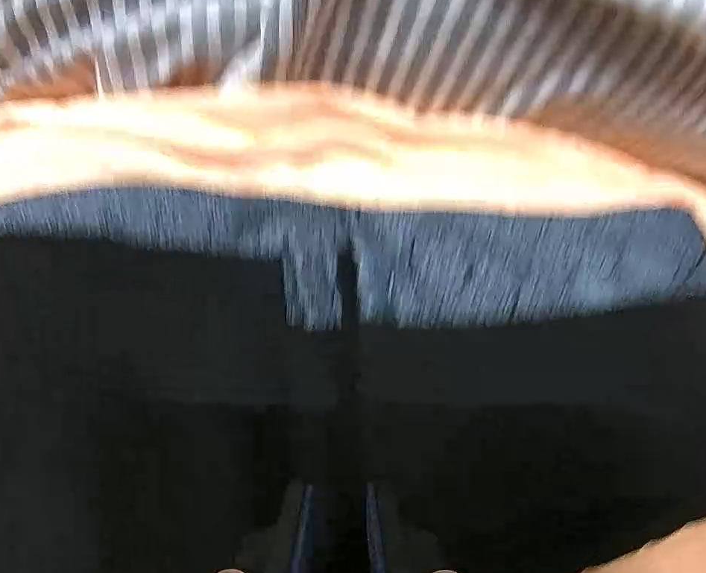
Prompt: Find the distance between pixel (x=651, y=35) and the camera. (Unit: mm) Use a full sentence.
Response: From the viewpoint of this photo, pixel (x=651, y=35) is 213 millimetres away.

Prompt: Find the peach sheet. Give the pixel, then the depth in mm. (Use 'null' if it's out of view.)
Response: (x=262, y=162), 259 millimetres

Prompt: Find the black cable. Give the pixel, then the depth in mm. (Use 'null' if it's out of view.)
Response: null

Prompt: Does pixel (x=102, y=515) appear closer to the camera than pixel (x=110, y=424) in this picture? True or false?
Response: true

